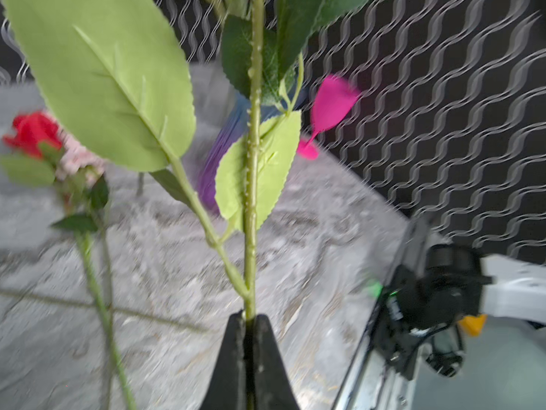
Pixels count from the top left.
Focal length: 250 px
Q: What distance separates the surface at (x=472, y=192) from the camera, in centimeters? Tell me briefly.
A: From where the picture was taken, the surface at (x=472, y=192) is about 59.3 cm away.
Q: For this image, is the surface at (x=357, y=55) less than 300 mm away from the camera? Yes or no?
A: no
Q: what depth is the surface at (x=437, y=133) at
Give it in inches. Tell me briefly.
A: The surface at (x=437, y=133) appears at a camera distance of 22.8 in.
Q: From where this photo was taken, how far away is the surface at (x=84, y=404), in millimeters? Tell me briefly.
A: From the lens, the surface at (x=84, y=404) is about 235 mm away.
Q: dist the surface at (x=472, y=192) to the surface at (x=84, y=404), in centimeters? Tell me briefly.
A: The surface at (x=84, y=404) lies at a distance from the surface at (x=472, y=192) of about 74.7 cm.
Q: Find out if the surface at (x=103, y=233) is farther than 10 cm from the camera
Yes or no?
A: yes
